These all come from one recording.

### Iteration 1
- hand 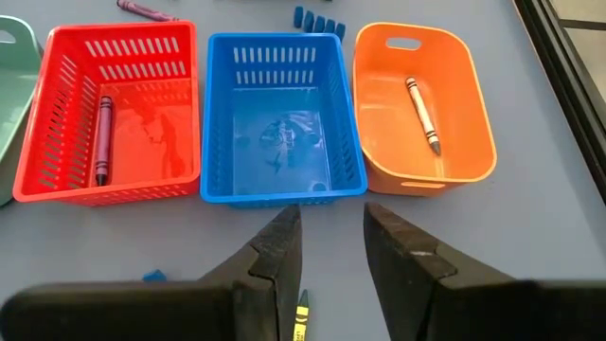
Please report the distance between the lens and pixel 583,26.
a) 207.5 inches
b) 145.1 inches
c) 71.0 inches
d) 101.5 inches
c

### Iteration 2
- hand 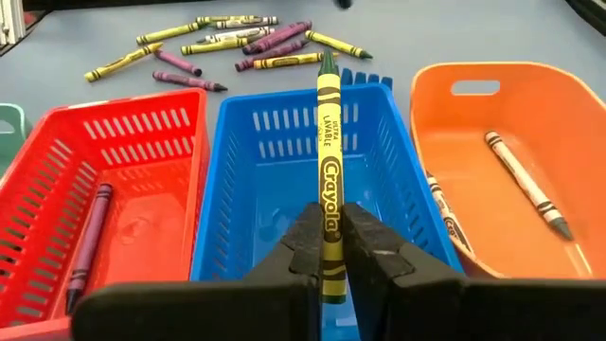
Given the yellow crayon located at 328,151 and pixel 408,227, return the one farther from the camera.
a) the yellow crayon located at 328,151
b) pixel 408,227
b
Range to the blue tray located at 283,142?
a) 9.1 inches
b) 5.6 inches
a

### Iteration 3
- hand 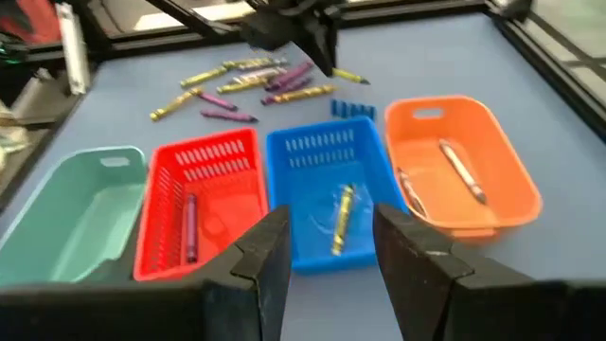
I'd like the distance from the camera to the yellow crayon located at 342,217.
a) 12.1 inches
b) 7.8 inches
a
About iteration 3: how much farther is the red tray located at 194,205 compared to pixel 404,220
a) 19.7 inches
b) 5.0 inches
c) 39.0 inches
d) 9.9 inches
d
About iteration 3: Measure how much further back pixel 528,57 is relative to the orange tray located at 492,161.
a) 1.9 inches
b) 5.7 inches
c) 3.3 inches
b
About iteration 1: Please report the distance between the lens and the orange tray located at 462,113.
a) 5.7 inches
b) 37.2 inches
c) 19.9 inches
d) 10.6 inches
d
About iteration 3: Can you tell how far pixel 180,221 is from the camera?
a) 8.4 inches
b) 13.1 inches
b
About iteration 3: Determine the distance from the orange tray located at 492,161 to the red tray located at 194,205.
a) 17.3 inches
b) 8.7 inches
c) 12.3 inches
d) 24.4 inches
c
